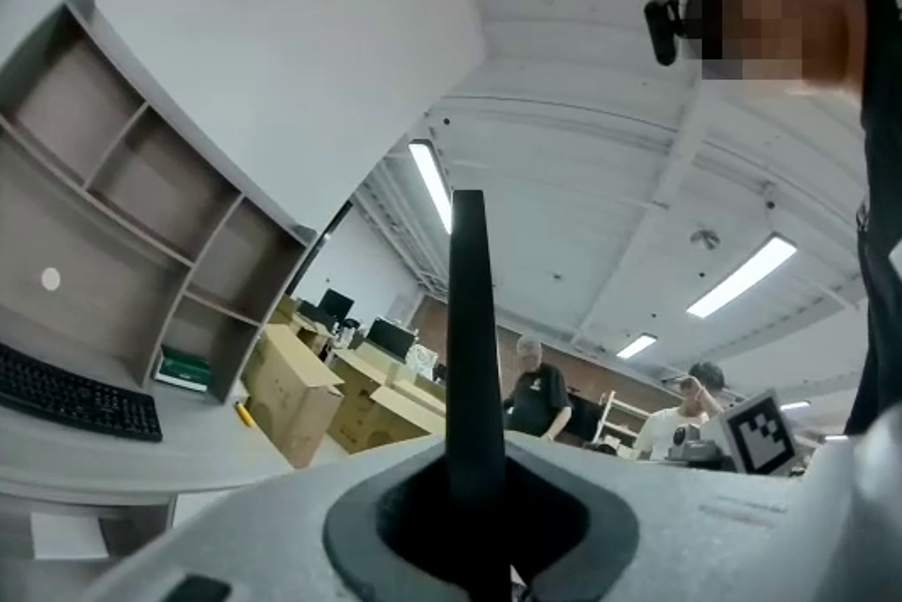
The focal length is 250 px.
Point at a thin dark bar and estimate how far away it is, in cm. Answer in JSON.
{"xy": [468, 372], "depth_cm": 8.1}
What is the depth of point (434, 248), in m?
4.176
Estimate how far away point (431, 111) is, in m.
1.831
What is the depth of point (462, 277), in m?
0.099
